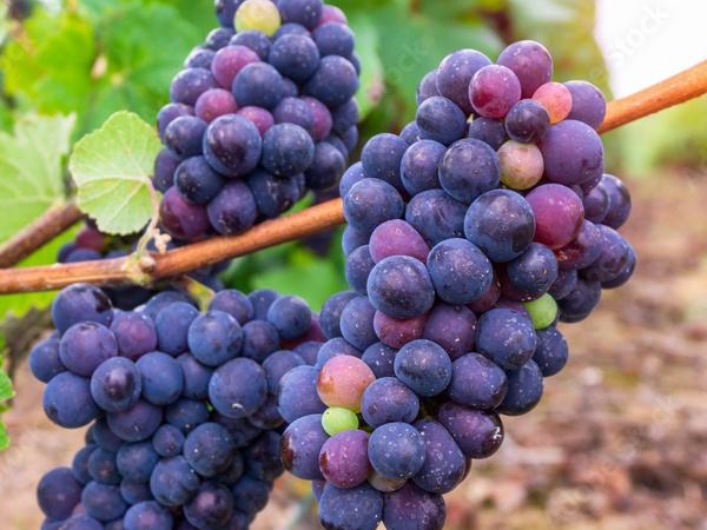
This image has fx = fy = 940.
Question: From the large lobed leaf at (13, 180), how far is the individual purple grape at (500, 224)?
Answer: Roughly 196 millimetres.

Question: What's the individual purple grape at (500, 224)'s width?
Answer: Just about 14 millimetres.

